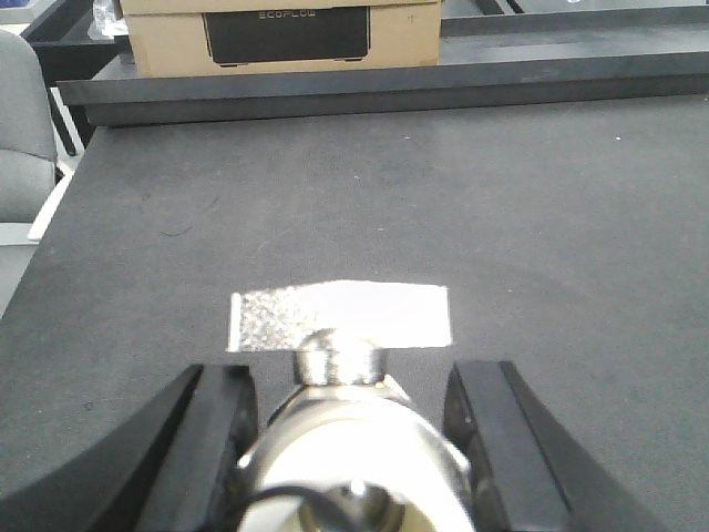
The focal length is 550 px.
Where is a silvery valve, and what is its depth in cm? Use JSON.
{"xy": [348, 438], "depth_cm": 9.4}
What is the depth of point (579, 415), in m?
0.476
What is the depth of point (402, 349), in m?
0.530
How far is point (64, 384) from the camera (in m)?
0.524
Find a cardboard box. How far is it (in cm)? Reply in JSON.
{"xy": [181, 38], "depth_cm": 79.2}
